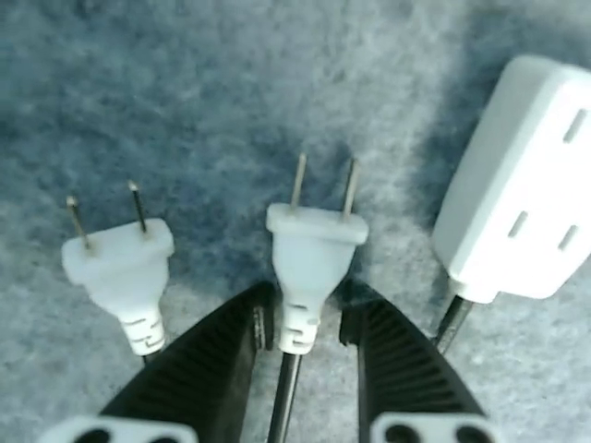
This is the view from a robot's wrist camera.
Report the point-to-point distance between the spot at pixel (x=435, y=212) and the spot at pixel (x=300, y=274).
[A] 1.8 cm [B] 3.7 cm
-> B
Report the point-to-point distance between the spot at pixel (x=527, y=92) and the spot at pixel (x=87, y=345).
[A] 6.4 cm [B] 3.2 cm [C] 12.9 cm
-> C
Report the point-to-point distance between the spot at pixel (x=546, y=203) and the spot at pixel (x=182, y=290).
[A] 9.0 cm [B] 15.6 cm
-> A
